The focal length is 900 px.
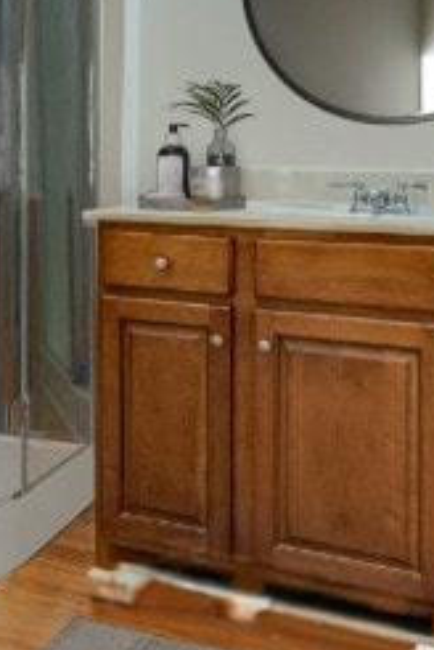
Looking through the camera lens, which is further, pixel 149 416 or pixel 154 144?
pixel 154 144

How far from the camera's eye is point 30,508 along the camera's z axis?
228cm

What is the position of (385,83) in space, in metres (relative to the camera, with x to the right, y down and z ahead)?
(0.44, -0.63, 2.32)

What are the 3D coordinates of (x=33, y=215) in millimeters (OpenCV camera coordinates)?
(-489, -290, 2369)

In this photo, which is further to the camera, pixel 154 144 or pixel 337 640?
pixel 154 144

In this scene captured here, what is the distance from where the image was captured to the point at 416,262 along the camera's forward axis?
1.88 metres

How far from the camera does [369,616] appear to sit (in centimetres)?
212

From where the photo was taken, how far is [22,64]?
2.20 meters

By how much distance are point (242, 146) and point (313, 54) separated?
0.32m

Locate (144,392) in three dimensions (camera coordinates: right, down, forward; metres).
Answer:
(-0.17, 0.15, 2.15)

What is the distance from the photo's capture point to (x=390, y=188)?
7.63 ft

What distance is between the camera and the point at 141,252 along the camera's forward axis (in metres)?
2.10

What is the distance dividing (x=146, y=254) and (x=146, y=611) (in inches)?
30.2

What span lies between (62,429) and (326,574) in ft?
2.82

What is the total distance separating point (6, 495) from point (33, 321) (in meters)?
0.46

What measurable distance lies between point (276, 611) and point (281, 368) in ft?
1.74

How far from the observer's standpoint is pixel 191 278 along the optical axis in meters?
2.06

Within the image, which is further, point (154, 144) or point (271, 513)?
point (154, 144)

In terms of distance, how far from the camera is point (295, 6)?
2.37 metres

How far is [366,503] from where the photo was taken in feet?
6.54

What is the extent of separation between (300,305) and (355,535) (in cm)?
47
